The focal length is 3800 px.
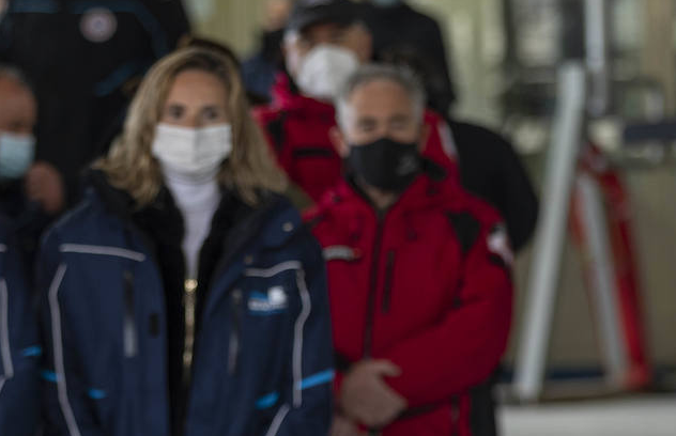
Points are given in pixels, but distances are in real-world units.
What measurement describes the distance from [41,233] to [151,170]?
2.57 metres

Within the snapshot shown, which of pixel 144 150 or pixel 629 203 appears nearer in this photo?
pixel 144 150

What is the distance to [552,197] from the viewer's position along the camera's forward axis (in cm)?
1771

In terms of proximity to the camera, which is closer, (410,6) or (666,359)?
(410,6)

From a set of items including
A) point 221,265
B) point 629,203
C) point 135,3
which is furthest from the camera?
point 629,203

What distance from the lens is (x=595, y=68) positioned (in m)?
15.0

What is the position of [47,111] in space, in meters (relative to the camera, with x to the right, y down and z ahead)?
(-0.92, -0.34, 12.07)

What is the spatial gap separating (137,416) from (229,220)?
51 centimetres

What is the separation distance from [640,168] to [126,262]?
1514 cm

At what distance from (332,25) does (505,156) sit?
672 mm

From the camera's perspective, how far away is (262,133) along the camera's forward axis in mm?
8259

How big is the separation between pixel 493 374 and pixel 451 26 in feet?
42.5

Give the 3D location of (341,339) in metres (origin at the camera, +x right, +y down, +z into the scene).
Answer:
(0.01, 0.27, 8.40)

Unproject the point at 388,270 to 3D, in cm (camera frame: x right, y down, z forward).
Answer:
(11, 12, 839)

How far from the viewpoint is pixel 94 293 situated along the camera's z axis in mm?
7357

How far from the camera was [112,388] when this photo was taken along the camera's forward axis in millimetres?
7285

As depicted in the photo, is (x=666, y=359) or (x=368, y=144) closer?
(x=368, y=144)

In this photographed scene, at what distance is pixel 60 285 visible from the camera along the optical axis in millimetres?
7404

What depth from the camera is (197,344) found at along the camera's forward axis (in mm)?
7333

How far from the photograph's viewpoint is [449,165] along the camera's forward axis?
881 centimetres

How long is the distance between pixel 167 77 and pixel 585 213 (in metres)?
12.0

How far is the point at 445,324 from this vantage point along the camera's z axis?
8.32 metres

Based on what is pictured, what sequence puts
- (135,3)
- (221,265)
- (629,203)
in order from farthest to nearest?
(629,203)
(135,3)
(221,265)
